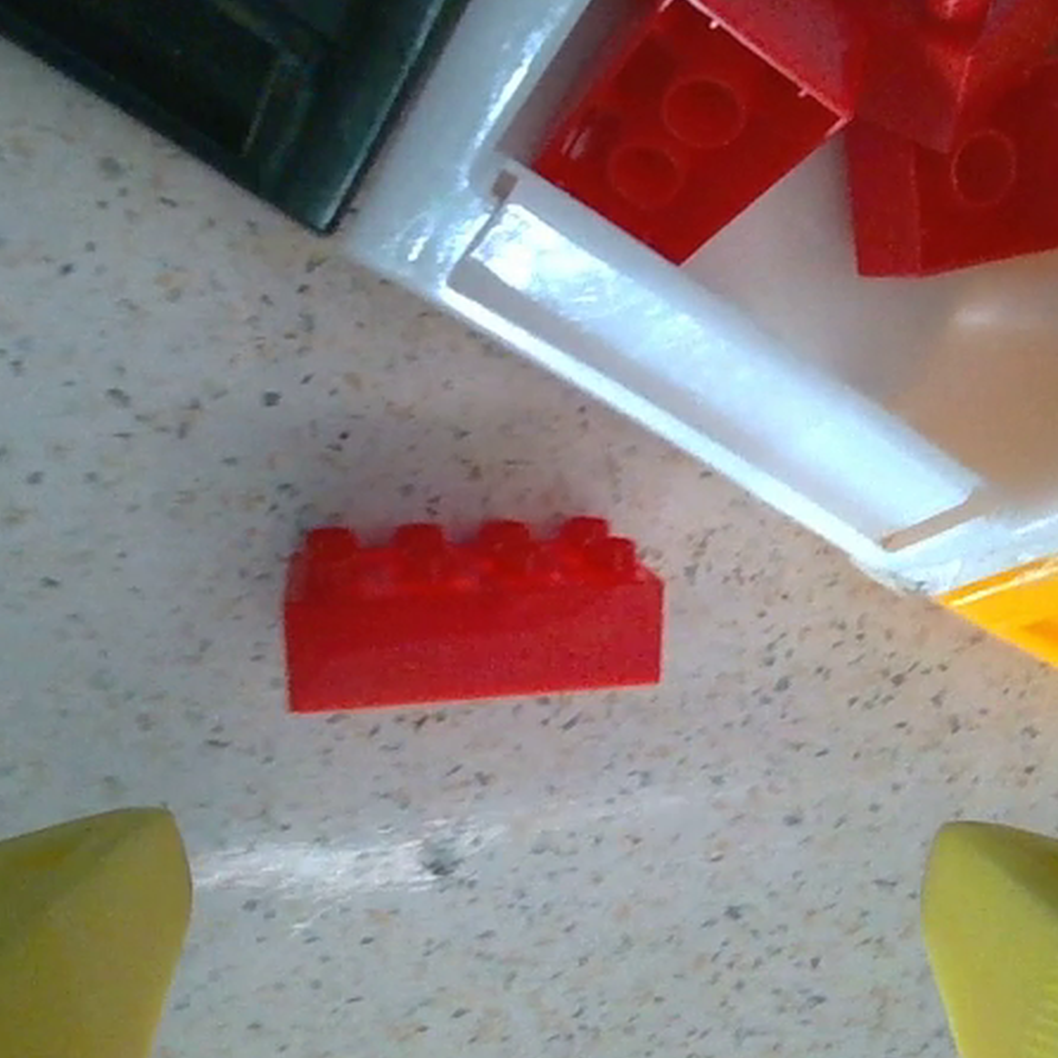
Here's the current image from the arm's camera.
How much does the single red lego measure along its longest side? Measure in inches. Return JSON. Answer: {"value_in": 2.5}
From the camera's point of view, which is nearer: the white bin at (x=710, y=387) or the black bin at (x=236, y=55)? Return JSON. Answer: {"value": "black bin"}
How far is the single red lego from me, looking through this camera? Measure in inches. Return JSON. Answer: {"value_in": 6.0}
